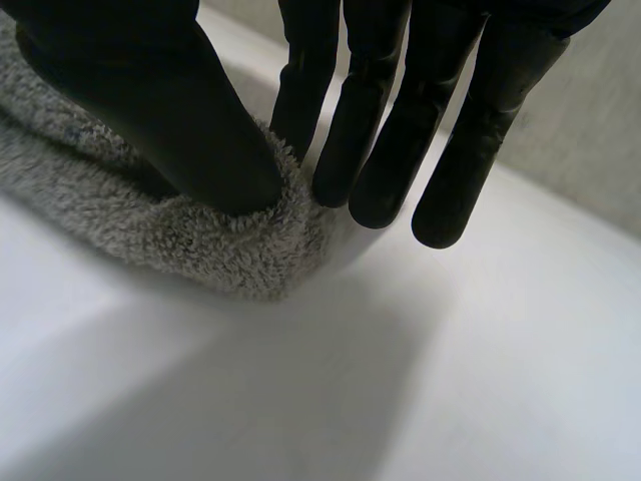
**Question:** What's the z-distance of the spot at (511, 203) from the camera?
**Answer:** 19.7 in

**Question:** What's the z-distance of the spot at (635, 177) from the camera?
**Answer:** 20.5 in

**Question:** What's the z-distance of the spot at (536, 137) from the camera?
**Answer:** 22.4 in

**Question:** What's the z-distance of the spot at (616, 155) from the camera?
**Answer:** 20.7 in

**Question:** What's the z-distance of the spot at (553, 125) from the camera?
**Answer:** 21.8 in

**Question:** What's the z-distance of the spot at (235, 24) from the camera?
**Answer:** 30.8 in

